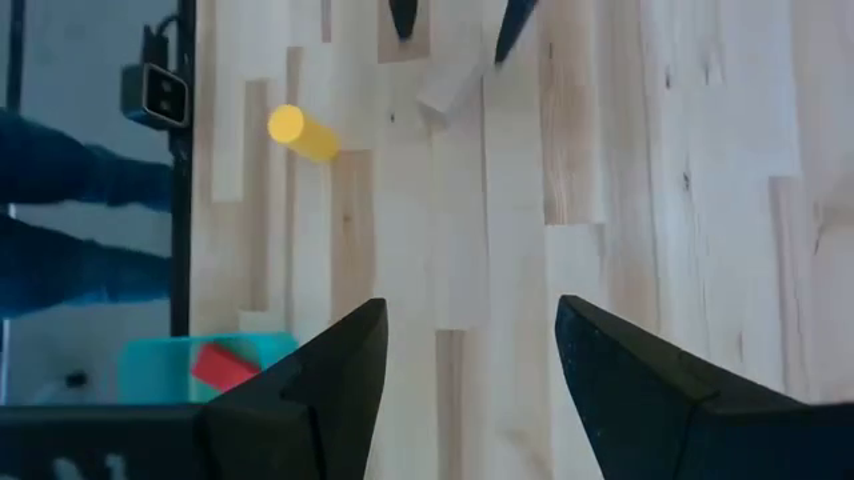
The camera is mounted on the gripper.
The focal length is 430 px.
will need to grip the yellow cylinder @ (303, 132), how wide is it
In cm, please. Roughly 2.8 cm
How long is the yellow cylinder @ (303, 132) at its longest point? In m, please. Roughly 0.063 m
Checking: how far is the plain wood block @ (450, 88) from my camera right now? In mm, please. Roughly 358 mm
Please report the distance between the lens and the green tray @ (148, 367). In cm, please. Roughly 34.8 cm
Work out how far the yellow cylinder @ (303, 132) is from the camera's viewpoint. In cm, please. Roughly 31.9 cm
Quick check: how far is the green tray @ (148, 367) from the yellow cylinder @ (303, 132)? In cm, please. Roughly 22.9 cm
